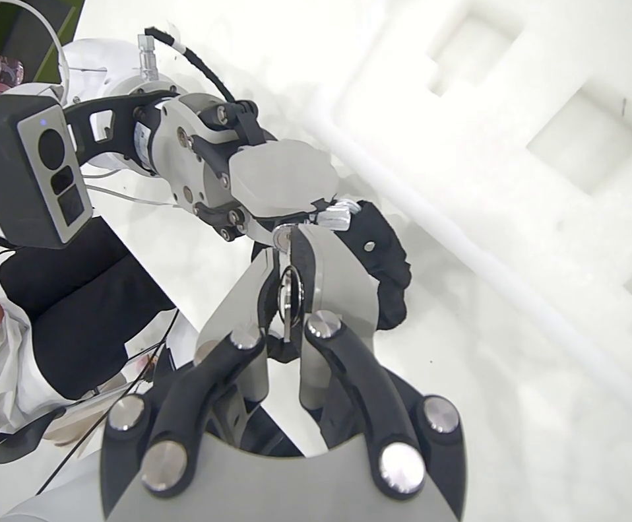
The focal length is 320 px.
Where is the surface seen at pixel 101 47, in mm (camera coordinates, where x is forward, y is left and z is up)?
(228, 173, 172)

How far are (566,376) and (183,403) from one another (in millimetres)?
278

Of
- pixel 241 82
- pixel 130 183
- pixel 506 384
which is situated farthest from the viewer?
pixel 130 183

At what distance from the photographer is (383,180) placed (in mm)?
221

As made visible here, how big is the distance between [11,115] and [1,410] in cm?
81.6

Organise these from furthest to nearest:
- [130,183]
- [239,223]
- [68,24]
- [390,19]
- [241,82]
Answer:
1. [68,24]
2. [130,183]
3. [241,82]
4. [390,19]
5. [239,223]

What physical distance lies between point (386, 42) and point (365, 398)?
229 mm

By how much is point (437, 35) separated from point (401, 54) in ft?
0.082

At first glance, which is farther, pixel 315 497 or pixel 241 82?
pixel 241 82

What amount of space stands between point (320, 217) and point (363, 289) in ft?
0.217

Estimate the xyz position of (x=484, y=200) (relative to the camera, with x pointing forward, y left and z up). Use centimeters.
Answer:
(20.4, -10.7, 3.9)

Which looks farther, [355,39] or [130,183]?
[130,183]

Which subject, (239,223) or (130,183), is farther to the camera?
(130,183)

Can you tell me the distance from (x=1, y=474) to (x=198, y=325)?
1.948m

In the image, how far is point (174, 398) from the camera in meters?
0.067

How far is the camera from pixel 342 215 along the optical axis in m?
0.164

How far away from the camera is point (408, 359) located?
0.284 m

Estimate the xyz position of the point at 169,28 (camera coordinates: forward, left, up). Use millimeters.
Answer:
(315, 160, 253)

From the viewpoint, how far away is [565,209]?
0.190 meters

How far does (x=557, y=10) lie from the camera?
0.170 meters

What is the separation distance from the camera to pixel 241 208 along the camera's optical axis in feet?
0.592

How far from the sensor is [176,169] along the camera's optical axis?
200mm

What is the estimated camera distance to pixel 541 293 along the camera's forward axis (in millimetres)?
197
